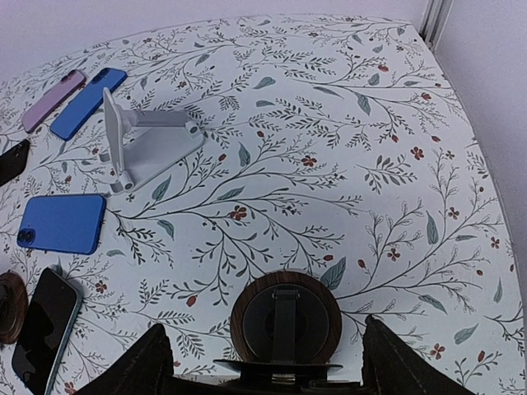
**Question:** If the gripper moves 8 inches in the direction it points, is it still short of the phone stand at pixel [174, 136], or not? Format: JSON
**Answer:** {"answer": true}

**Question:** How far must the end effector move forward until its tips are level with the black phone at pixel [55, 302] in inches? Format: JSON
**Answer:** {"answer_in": 3.8}

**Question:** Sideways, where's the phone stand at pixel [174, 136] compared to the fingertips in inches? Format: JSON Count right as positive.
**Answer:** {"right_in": -4.2}

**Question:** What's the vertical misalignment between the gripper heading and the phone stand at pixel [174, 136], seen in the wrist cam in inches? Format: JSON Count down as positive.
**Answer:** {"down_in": -0.7}

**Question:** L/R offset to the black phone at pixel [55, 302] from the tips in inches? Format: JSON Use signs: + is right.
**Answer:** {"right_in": -8.8}

